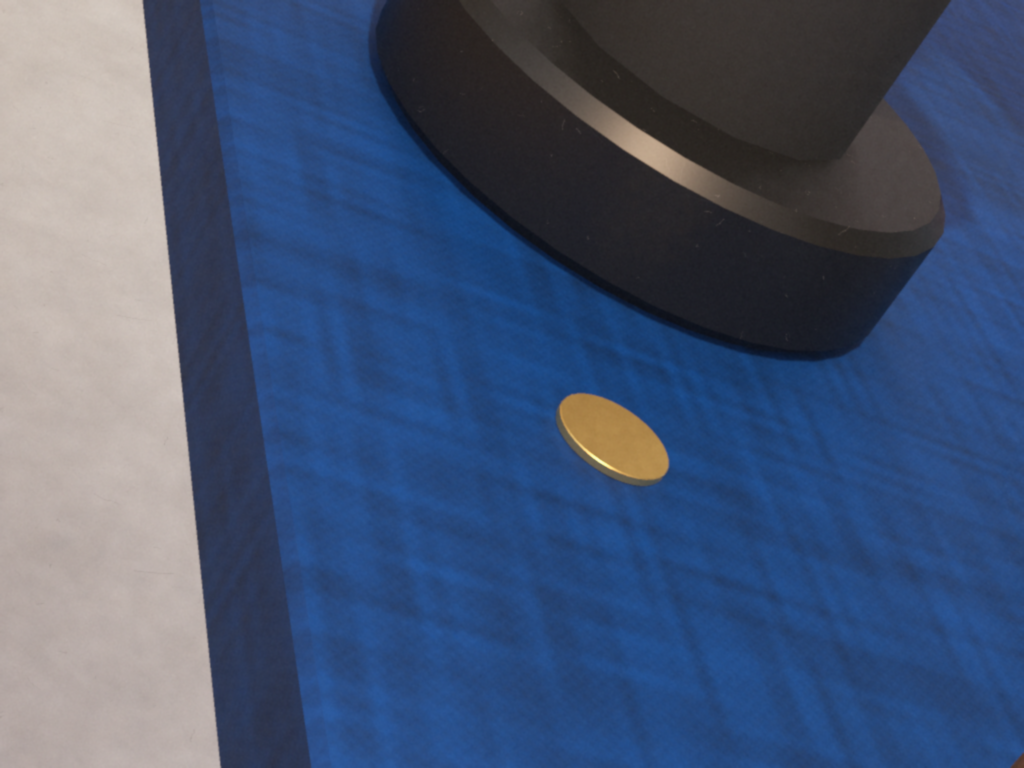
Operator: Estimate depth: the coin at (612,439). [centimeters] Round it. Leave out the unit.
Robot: 41
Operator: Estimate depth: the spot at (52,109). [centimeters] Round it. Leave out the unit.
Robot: 181
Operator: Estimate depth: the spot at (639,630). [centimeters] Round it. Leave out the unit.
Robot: 37
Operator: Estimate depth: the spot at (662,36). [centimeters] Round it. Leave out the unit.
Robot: 46
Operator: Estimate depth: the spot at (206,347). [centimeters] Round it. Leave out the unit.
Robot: 40
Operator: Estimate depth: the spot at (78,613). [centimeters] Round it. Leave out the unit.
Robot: 134
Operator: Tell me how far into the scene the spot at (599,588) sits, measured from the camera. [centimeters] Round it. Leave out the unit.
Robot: 37
